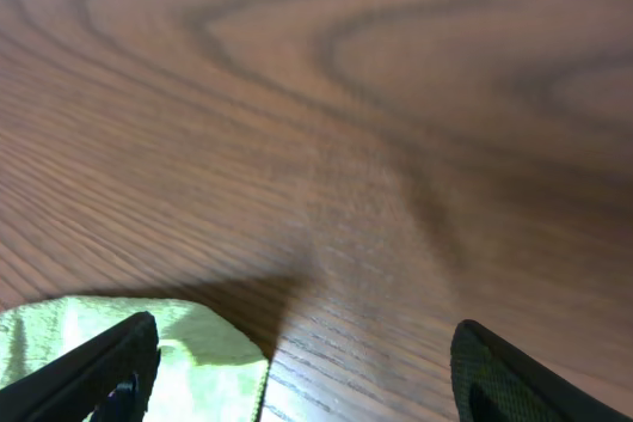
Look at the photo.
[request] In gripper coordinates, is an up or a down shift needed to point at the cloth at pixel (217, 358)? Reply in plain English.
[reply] In the gripper's frame, pointing straight at the cloth at pixel (217, 358) requires the gripper to move down.
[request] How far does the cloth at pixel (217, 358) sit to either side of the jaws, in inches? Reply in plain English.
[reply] For the fingers to line up with the cloth at pixel (217, 358), the hand should shift 1.5 in left.
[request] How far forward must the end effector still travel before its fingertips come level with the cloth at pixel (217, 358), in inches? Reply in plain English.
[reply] The remaining forward travel before the fingers are even with the cloth at pixel (217, 358) is 2.1 in.
